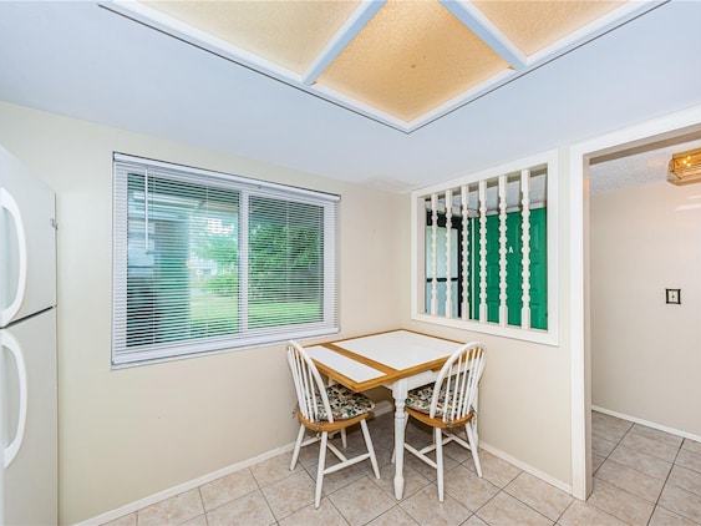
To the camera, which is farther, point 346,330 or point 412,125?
point 346,330

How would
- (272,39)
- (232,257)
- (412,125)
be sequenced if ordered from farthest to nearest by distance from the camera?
(232,257)
(412,125)
(272,39)

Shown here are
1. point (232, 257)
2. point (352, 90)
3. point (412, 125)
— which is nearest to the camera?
point (352, 90)

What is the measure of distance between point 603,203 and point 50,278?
411cm

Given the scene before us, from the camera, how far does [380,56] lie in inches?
46.7

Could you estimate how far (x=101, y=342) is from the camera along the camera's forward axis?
174 centimetres

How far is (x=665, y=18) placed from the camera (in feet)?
2.94

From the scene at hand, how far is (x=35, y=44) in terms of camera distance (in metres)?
1.15

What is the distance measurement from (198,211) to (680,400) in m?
4.01

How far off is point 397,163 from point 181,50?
148 cm

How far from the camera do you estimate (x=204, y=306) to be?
209 centimetres

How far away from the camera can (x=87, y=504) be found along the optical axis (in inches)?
66.2

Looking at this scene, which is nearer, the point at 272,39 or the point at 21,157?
the point at 272,39

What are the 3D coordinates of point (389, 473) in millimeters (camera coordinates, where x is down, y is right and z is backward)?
(1413, 267, -2029)

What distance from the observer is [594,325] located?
285cm

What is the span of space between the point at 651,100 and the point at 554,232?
0.78 metres

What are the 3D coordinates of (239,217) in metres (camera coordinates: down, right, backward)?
(-0.33, -0.79, -2.23)

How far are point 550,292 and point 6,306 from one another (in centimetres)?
252

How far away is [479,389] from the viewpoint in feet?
7.60

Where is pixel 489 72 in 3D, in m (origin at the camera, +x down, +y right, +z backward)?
(-0.80, 0.59, -1.24)

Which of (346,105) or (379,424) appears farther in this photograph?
(379,424)

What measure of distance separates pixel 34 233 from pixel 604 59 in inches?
89.3

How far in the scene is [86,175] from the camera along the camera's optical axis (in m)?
1.72
